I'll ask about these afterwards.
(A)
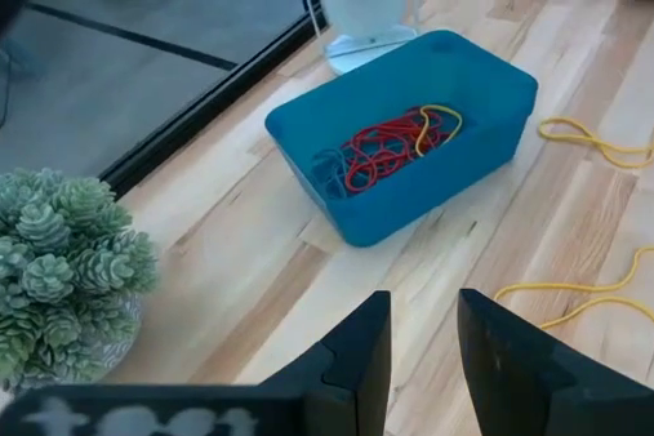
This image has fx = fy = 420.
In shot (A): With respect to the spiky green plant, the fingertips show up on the right side of the frame.
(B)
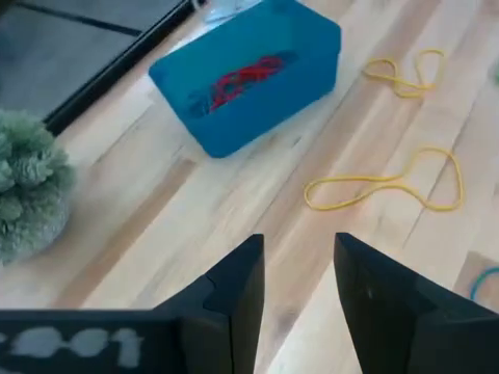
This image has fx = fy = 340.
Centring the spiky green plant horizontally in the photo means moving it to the right.
